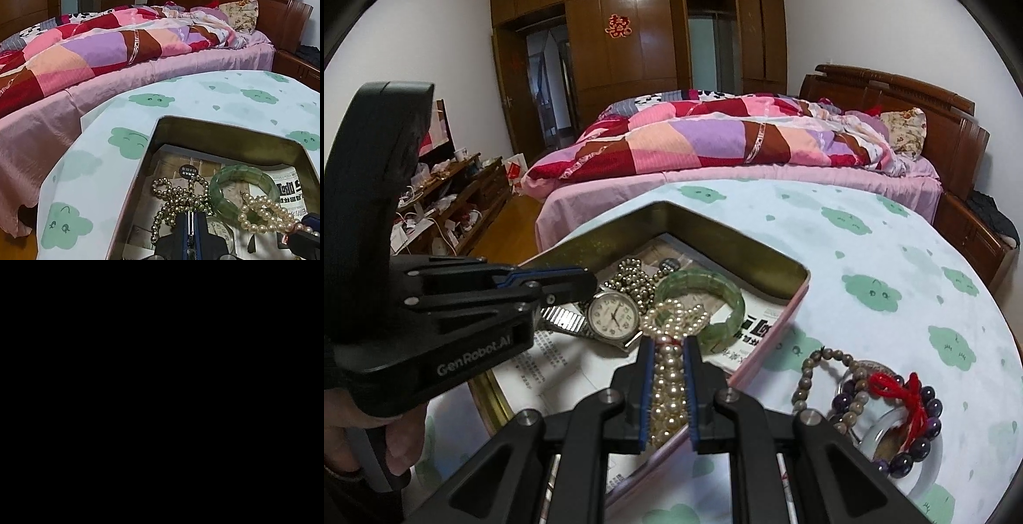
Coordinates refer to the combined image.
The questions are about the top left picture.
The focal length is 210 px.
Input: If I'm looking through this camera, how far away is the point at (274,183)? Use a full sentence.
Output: Relative to the camera, the point at (274,183) sits at a depth of 16.6 cm.
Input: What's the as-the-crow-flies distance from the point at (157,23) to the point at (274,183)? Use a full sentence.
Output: The distance of the point at (157,23) from the point at (274,183) is about 115.5 cm.
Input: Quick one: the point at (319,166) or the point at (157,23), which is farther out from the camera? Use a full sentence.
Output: Of the point at (157,23) and the point at (319,166), the more remote from the camera is the point at (157,23).
